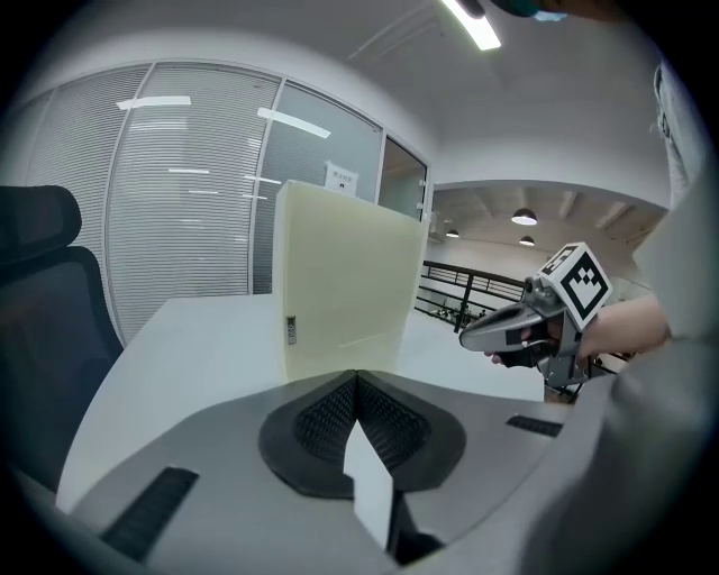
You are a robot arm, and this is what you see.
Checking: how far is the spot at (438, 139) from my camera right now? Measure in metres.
1.924 metres
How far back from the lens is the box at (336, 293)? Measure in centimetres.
21.2 centimetres
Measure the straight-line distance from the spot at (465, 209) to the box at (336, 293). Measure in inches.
195.5 inches
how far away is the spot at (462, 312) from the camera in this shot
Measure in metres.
1.945 metres
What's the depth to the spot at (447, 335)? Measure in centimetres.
57.0 centimetres
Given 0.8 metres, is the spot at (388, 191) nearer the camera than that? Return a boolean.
False
